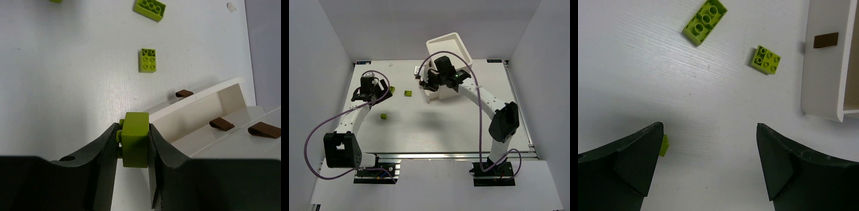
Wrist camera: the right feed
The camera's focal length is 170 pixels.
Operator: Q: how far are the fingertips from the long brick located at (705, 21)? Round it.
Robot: 17 centimeters
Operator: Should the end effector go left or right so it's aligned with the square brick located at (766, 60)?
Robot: Right
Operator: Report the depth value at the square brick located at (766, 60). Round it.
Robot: 29 centimeters
